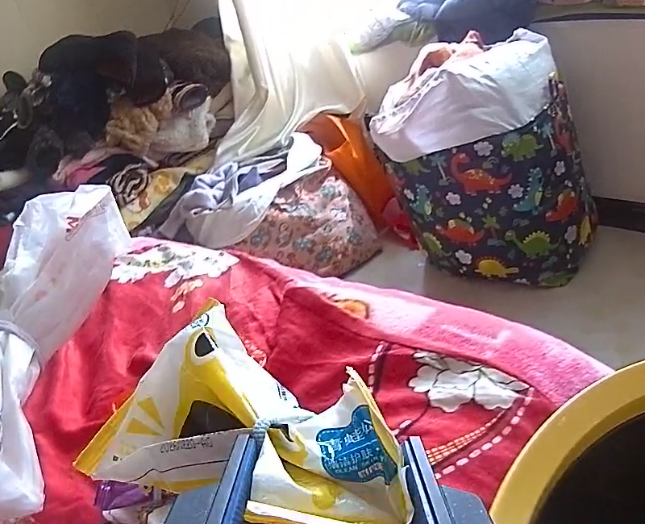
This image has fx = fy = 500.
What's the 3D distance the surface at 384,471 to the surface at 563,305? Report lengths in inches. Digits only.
45.9

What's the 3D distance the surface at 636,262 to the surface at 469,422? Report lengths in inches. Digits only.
45.8

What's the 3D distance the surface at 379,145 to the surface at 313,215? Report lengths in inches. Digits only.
13.5

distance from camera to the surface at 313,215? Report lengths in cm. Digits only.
147.7

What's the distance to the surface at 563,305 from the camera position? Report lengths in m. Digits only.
1.119

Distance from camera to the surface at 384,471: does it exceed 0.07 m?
yep

